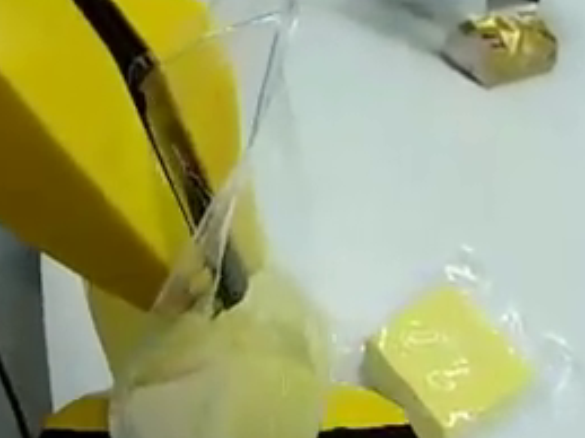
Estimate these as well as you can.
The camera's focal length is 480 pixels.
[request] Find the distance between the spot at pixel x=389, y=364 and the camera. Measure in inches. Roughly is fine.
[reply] About 10 inches
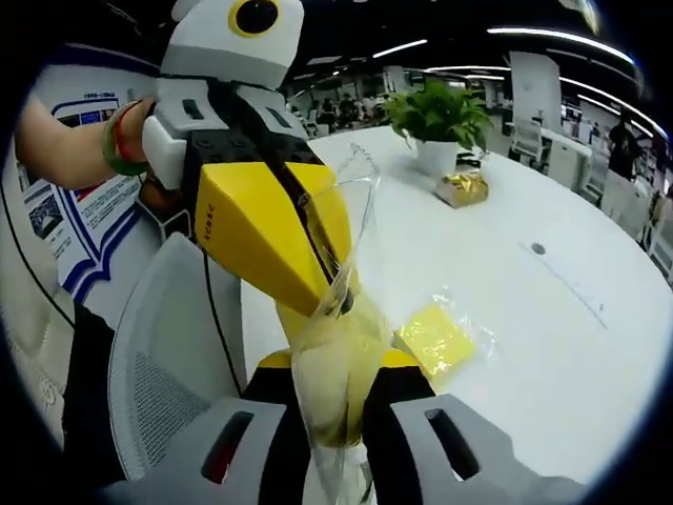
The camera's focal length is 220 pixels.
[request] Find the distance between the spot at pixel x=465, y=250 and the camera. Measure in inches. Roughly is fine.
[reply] About 15 inches
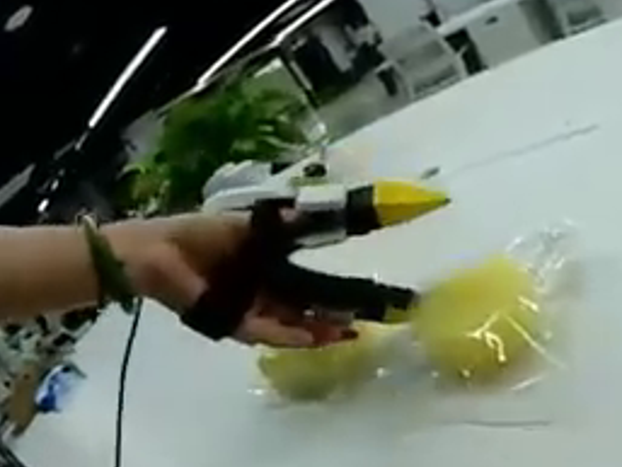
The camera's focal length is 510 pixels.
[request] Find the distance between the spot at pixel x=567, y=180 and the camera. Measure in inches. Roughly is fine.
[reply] About 17 inches
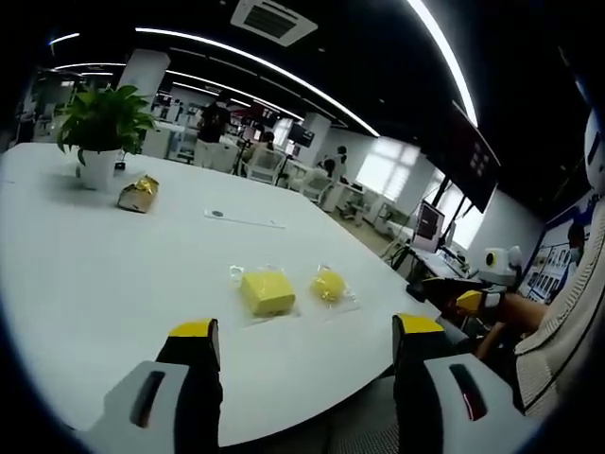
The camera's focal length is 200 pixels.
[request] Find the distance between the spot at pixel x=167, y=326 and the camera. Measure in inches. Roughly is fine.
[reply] About 8 inches
